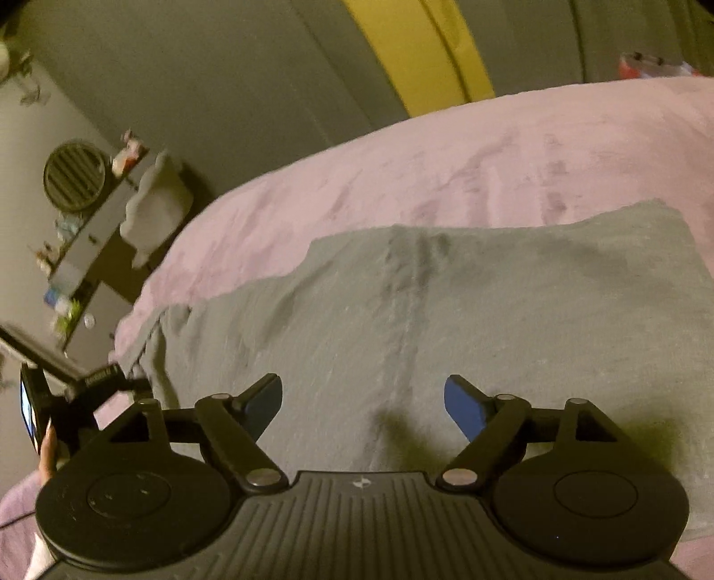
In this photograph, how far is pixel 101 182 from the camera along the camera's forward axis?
1669mm

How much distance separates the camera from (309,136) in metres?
1.272

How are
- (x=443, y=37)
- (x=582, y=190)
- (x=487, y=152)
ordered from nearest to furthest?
(x=582, y=190) < (x=487, y=152) < (x=443, y=37)

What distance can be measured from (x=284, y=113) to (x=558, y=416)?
1441 mm

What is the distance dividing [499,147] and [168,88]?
161.0 cm

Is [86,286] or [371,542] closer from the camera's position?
[371,542]

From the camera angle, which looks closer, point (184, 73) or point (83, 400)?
point (83, 400)

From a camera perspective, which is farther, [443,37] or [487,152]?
[443,37]

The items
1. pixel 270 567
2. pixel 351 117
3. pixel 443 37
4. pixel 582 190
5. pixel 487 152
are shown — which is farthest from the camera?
pixel 351 117

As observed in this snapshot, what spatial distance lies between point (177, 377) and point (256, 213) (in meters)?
0.343

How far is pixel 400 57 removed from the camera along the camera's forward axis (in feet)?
2.939

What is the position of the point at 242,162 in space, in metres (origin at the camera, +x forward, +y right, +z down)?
(1.475, -0.586, -0.726)

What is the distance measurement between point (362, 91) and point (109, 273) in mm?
1567

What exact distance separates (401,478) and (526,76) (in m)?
1.261

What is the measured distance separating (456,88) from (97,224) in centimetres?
189.2

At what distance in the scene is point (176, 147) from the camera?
1473 millimetres

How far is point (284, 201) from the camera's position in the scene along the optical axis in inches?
21.59

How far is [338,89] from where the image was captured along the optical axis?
3.443 feet

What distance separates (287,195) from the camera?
55.5cm

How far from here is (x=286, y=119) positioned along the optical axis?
1.214 meters

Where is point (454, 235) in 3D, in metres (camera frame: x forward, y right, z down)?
(0.275, 0.081, -0.062)

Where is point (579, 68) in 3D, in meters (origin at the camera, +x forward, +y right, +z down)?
(0.716, 0.744, -0.812)

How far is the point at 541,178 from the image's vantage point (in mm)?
294
